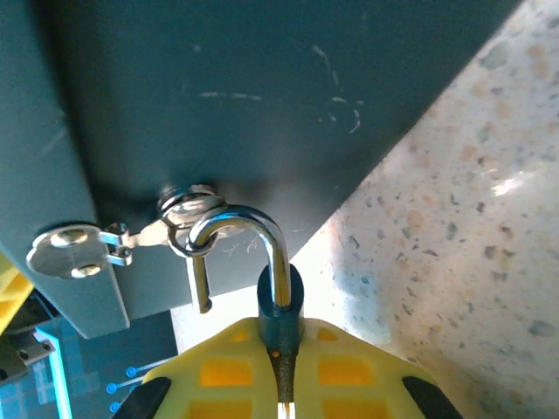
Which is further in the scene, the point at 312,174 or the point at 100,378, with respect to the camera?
the point at 100,378

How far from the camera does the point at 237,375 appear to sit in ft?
0.234

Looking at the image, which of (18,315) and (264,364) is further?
(18,315)

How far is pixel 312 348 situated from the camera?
0.074m

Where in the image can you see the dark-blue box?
(218, 87)

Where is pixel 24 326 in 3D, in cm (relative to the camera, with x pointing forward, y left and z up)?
(19.3, 14.6, -6.5)

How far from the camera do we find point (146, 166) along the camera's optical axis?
0.065 metres

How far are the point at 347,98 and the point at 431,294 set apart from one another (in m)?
0.044

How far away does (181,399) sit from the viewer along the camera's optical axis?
0.188 feet

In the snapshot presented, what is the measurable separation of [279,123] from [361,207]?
3.5 centimetres

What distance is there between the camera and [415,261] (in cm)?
7.4

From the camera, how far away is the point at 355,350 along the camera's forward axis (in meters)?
0.073

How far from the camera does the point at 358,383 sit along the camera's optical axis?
7.0cm

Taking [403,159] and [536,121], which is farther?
[403,159]

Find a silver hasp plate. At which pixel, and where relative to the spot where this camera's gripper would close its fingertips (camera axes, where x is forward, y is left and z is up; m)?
(74, 251), offset (-0.023, 0.044, 0.027)

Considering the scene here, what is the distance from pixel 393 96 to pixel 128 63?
0.045 metres

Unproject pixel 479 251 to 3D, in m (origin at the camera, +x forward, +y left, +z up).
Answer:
(0.060, -0.035, -0.007)

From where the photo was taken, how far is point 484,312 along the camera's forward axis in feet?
0.202

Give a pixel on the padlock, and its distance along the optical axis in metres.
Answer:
(280, 297), 0.075 metres

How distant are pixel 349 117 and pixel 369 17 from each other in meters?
0.021

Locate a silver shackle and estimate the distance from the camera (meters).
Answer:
(262, 229), 0.074 meters
